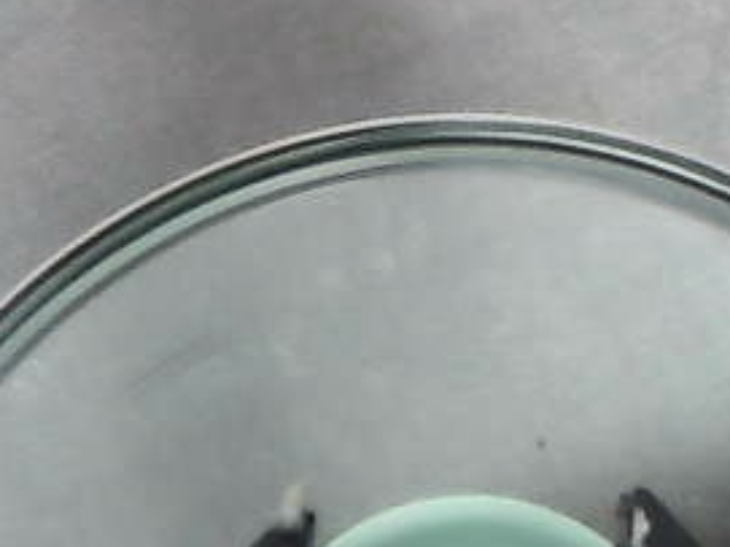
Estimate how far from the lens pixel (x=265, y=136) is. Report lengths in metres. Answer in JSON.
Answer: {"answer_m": 0.424}
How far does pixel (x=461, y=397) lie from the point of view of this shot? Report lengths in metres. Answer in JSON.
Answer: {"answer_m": 0.387}
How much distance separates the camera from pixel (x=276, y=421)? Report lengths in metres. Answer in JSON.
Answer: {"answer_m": 0.387}
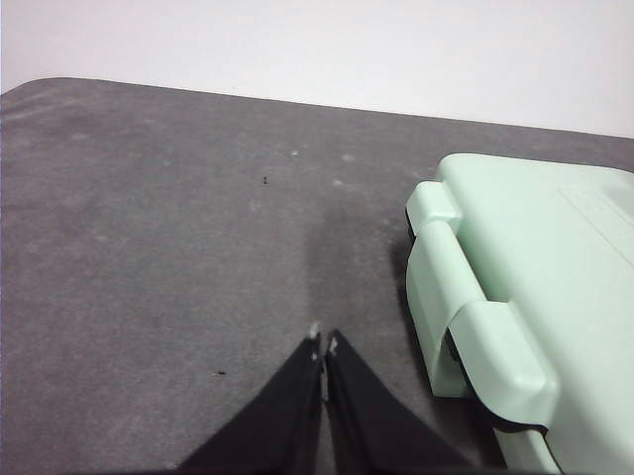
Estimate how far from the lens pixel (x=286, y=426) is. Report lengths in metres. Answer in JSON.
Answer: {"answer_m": 0.077}
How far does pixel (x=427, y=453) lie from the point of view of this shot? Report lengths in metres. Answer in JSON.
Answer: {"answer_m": 0.069}
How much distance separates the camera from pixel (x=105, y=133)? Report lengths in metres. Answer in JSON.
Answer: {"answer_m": 0.502}
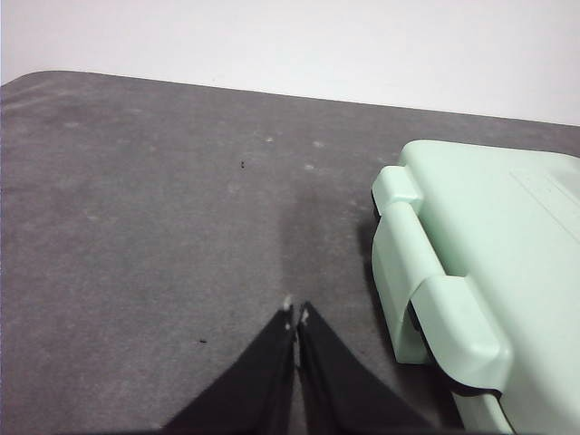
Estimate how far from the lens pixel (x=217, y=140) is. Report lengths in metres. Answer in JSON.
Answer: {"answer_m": 0.500}
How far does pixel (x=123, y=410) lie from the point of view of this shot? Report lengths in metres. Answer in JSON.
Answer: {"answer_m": 0.210}
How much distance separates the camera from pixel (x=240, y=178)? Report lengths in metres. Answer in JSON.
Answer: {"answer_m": 0.425}
